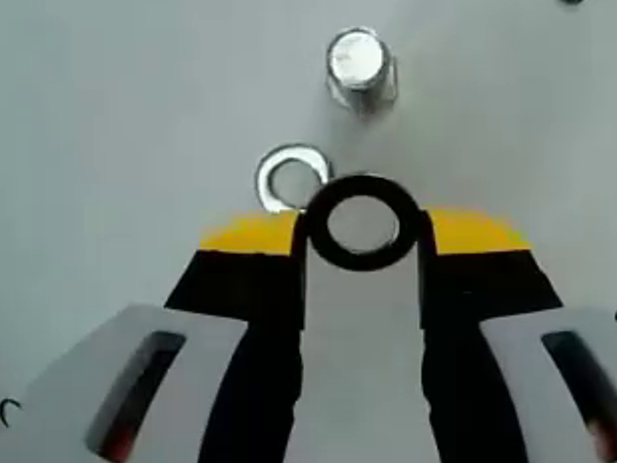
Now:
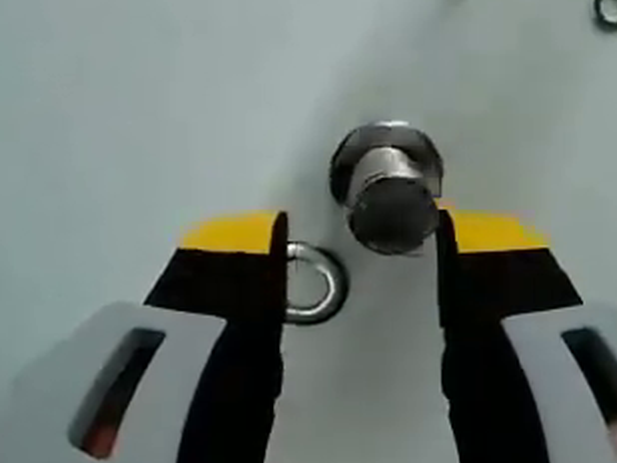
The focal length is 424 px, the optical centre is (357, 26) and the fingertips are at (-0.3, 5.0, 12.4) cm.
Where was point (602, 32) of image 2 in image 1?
[562, 5]
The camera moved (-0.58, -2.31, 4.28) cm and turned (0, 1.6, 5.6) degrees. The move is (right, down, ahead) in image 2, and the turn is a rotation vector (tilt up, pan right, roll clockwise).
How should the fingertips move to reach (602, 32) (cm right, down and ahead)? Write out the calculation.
Match in image 1: (562, 5)
Lens distortion: too large to triangulate
Depth by eye ≈ 15.7 cm
Right of the camera ≈ 10.3 cm
Down from the camera ≈ 0.3 cm
From the fingertips = (right, down, depth) - fingertips = (10.3, 0.3, 15.7) - (-0.3, 5.0, 12.4) = (10.6, -4.7, 3.3) cm
Is that point where the fingertips would close? no
